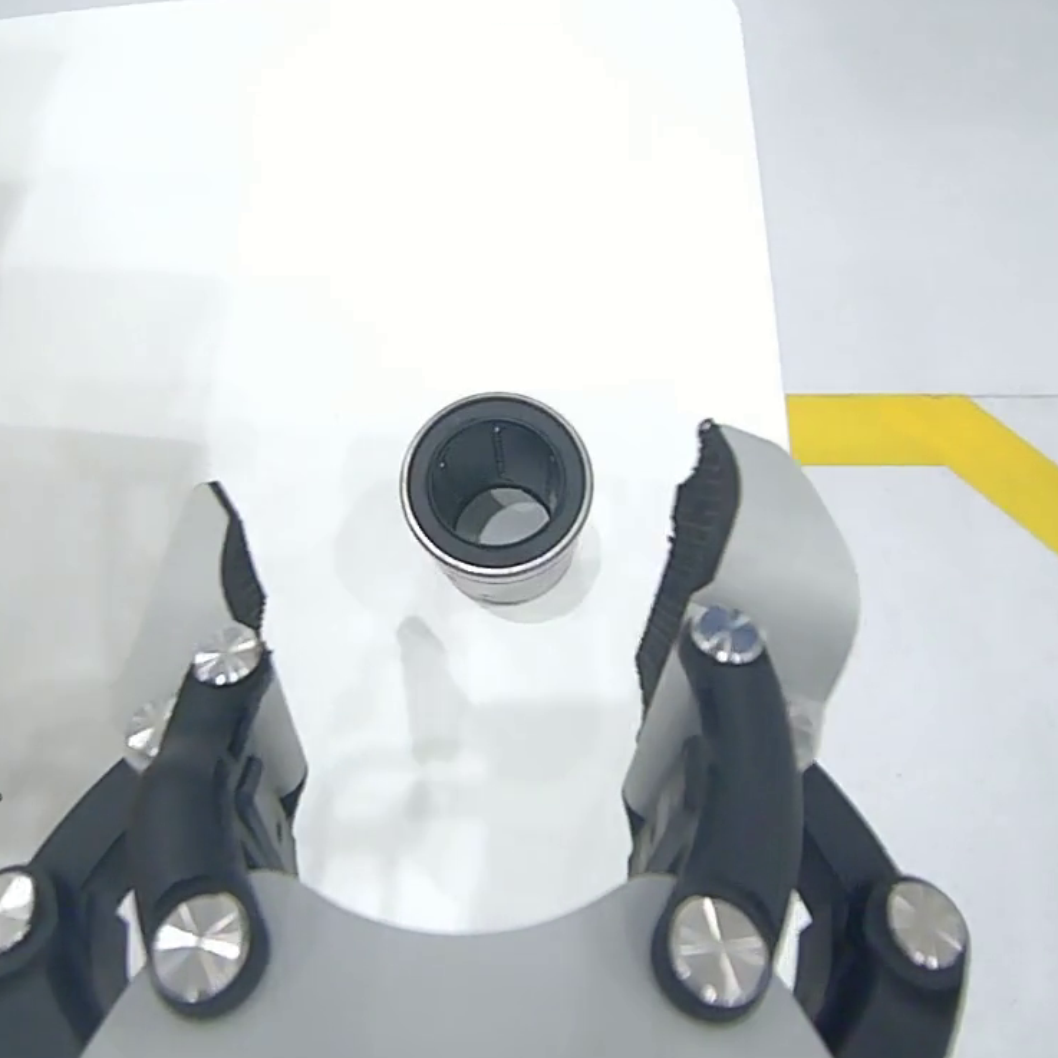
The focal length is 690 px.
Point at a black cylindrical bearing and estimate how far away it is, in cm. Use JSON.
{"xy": [491, 460], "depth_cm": 21.0}
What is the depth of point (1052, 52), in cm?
103.3
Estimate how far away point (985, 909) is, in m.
0.687
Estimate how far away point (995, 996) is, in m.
0.659
